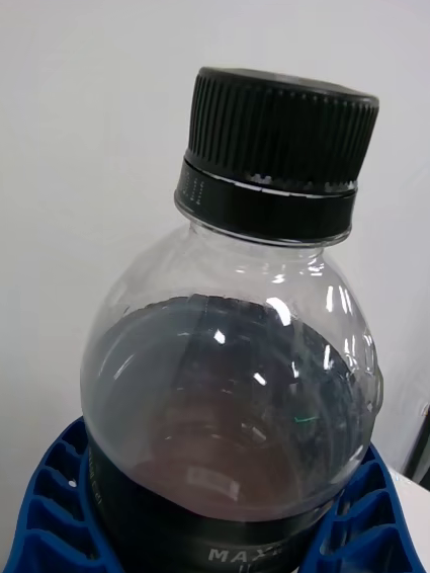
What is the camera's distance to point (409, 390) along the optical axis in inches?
29.81

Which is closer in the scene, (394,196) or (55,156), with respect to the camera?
(55,156)

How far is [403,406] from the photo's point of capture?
30.13 inches

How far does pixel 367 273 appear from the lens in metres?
0.473

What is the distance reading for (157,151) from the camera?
218mm

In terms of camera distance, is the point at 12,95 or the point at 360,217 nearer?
the point at 12,95

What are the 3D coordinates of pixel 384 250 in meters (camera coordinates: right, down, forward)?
(0.209, -0.044, 0.486)

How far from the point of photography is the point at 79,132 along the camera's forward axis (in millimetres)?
188

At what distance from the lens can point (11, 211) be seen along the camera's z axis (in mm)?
181

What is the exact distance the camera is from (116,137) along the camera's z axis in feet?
0.660

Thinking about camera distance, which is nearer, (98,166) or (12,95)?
(12,95)

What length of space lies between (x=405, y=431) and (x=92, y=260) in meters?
0.859

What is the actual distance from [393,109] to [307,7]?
16.9 centimetres

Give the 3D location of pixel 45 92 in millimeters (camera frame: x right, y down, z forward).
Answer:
(-75, -85, 174)

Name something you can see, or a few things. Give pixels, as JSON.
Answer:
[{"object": "bottle", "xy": [233, 398]}]

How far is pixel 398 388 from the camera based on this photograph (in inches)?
27.61

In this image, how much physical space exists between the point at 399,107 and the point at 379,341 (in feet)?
1.037

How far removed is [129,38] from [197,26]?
0.042 m
